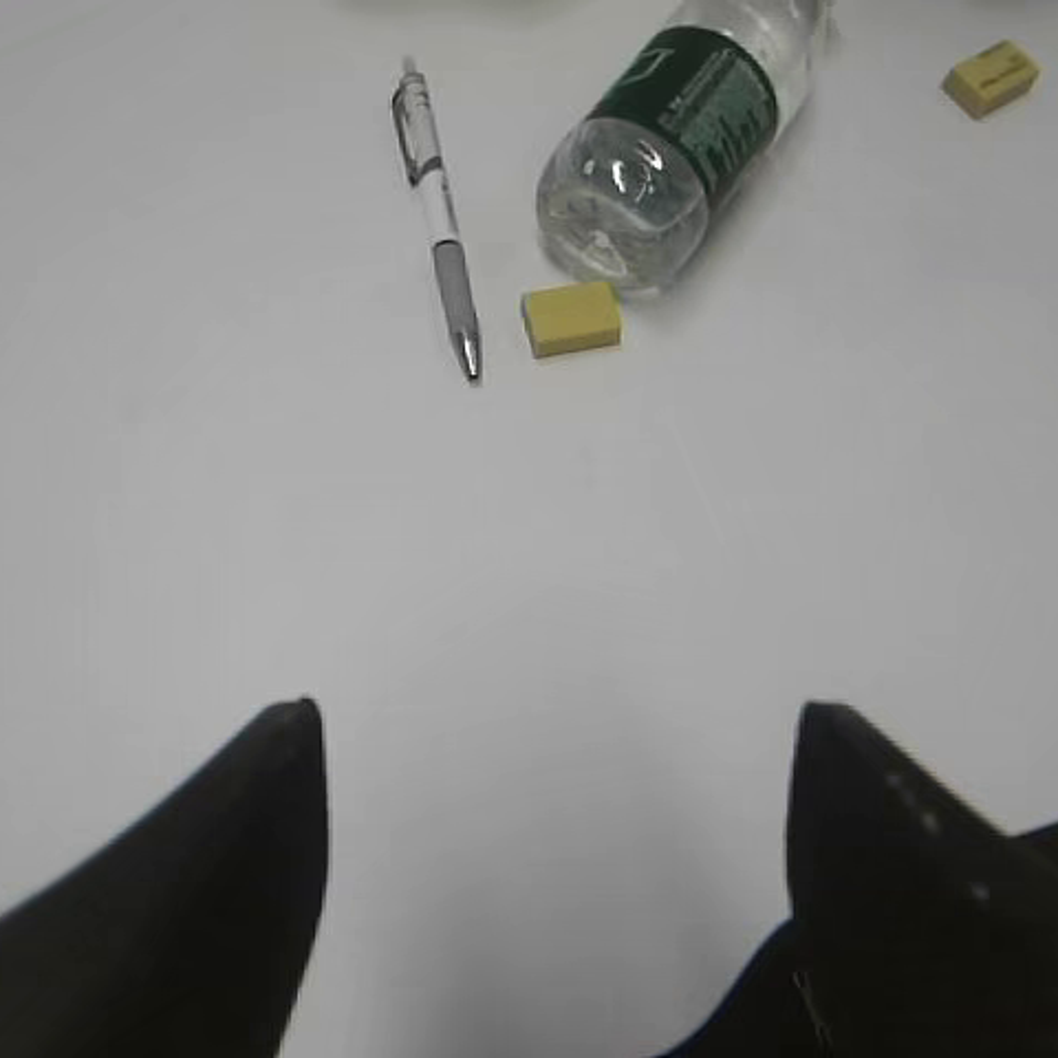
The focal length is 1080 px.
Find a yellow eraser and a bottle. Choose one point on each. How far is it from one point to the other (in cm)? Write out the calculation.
Yellow eraser: pixel (567, 318), depth ≈ 37.7 cm
Bottle: pixel (642, 175), depth ≈ 35.8 cm
Offset in the image plane ≈ 5.0 cm
Depth offset = 37.7 − 35.8 = 1.9 cm
Straight-line distance = √(offset in the image plane² + depth offset²) = √(5.0² + 1.9²) = 5.3 cm
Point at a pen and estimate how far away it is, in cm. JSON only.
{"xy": [415, 131], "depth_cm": 41.3}
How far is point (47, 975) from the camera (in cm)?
6.9
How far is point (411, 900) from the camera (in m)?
0.303
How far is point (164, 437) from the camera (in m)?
0.359
